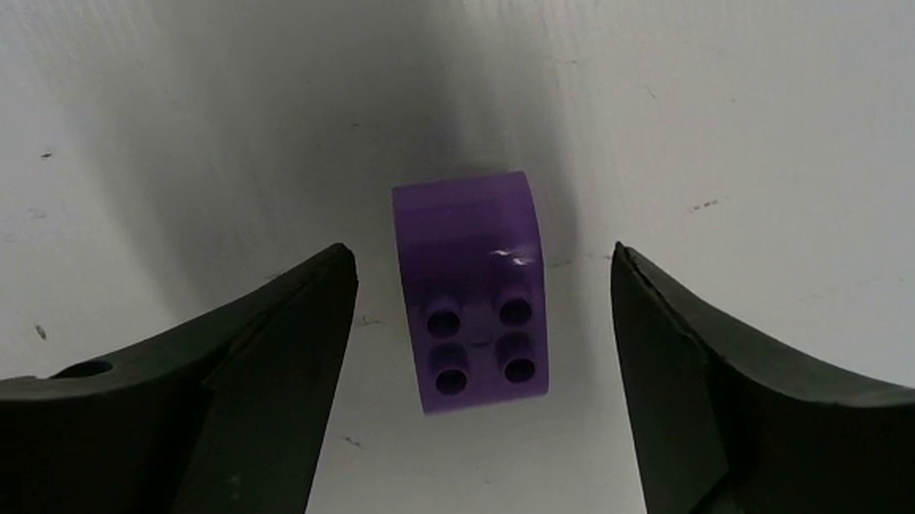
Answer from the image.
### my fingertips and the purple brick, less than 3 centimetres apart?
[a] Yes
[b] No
a

